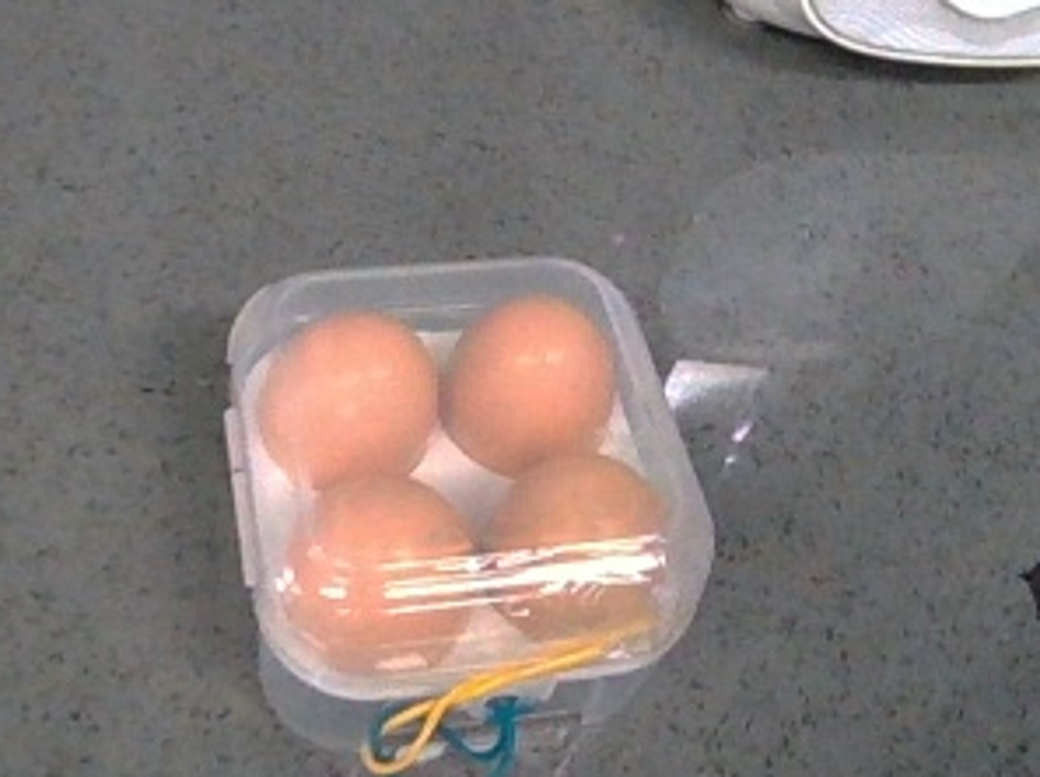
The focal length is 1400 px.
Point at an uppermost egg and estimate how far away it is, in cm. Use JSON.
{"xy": [534, 358], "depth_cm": 33.1}
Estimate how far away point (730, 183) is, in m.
0.473
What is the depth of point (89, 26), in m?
0.495
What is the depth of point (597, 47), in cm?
51.9
